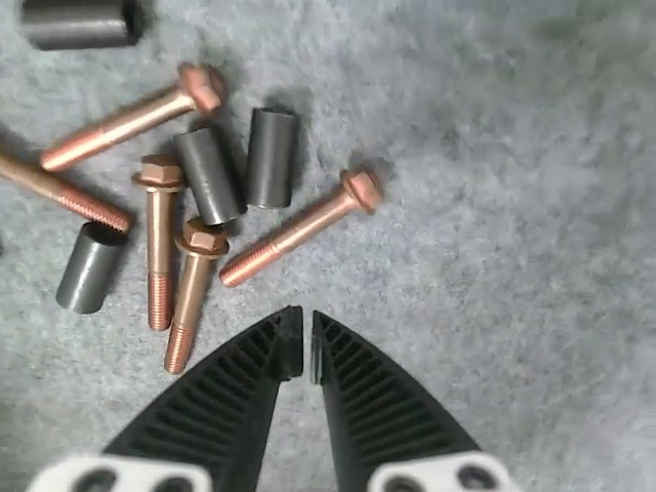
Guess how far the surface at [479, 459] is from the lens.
7.7 cm
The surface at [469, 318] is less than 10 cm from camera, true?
no
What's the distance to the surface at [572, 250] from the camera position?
19.0 cm
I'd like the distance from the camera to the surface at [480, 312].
20.1 cm
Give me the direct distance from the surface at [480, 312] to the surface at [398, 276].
4.0 cm
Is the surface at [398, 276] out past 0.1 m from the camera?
yes
